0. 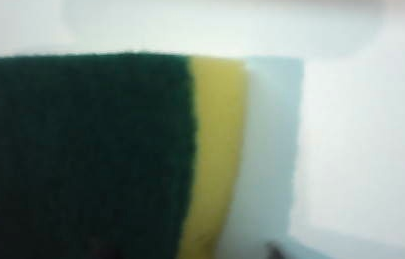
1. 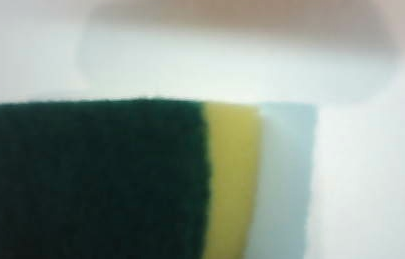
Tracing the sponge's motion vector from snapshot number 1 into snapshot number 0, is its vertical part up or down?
Up.
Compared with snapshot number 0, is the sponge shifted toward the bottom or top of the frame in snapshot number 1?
Bottom.
